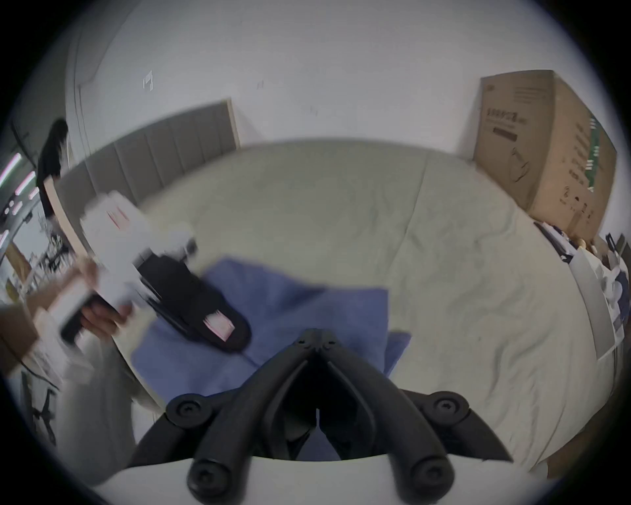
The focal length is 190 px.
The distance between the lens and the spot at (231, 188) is 476 mm.
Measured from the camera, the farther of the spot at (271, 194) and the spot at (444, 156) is the spot at (444, 156).
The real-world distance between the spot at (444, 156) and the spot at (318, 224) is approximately 807 mm.
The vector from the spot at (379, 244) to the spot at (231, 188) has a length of 432 mm.
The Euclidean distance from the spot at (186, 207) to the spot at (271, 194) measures 257 mm.
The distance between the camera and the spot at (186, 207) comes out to 431 mm.
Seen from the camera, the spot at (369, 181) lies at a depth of 416 mm.
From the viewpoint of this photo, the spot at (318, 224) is 299 mm away.
